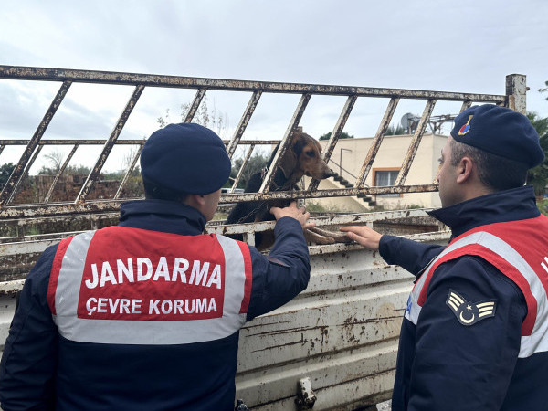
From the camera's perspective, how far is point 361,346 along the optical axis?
237cm

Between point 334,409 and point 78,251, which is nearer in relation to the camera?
point 78,251

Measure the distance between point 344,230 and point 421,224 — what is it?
6.57 feet

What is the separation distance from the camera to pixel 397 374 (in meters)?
1.43

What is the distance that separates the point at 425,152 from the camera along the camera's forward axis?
1584 cm

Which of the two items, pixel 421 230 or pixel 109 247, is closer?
pixel 109 247

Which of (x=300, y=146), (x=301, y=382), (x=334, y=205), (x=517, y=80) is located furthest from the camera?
(x=334, y=205)

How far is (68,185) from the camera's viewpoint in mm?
6653

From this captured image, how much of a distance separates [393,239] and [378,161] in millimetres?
16221

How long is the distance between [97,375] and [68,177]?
20.0 ft

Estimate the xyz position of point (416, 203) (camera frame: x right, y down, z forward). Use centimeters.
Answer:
(533, -8, 1641)

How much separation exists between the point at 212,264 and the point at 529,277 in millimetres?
886

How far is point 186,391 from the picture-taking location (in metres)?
1.28

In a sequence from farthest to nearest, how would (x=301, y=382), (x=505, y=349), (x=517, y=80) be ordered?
1. (x=517, y=80)
2. (x=301, y=382)
3. (x=505, y=349)

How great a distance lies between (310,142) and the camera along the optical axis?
356 centimetres

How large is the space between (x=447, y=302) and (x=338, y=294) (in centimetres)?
115

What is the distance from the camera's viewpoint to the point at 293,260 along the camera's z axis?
61.6 inches

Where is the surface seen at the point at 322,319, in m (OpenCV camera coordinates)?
(0.25, 0.58, 2.20)

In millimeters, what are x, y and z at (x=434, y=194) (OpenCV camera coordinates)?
(5465, -359, 15030)

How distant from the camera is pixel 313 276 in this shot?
2.16 metres

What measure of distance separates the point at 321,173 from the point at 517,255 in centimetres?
205

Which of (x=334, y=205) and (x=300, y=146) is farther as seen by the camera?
(x=334, y=205)

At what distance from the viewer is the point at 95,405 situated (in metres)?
1.21
